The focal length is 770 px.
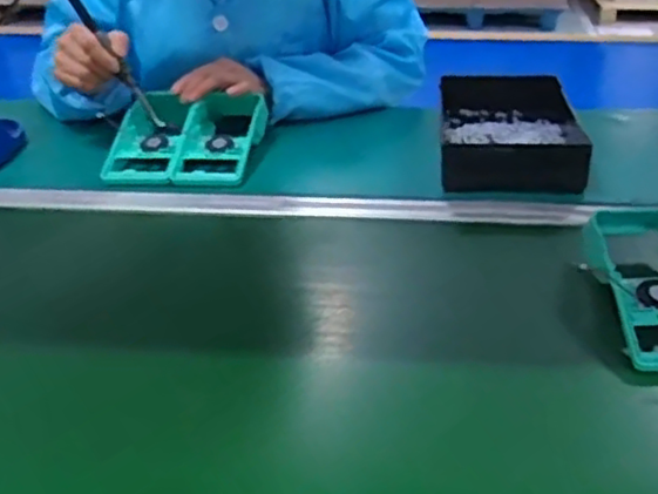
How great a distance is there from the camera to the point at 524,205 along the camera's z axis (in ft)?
2.63

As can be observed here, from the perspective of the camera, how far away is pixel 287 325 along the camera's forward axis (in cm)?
87.8

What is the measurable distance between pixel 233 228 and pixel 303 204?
0.08 meters

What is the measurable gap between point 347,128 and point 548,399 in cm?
48.5

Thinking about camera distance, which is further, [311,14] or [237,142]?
[311,14]

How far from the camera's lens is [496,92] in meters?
1.00

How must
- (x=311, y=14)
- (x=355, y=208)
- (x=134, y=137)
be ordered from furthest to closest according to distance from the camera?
(x=311, y=14)
(x=134, y=137)
(x=355, y=208)

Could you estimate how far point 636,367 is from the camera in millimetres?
567

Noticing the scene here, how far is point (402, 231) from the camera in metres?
0.80

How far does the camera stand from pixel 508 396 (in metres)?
0.79

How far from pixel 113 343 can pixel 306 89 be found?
405 mm

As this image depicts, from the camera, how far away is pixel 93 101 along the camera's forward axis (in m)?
1.03

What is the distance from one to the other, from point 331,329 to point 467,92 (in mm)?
383

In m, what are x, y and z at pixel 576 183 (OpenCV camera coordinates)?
(0.266, -0.068, 0.808)

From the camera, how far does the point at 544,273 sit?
730mm

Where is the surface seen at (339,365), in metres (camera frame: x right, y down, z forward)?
(0.012, 0.134, 0.868)

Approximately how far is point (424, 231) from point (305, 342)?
198 millimetres

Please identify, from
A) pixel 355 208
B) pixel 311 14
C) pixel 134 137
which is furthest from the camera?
pixel 311 14

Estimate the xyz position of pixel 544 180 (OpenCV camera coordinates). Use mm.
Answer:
(233, -72, 814)

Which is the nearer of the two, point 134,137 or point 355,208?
point 355,208

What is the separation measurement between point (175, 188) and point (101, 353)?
0.23 metres

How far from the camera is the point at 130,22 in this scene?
1095 millimetres
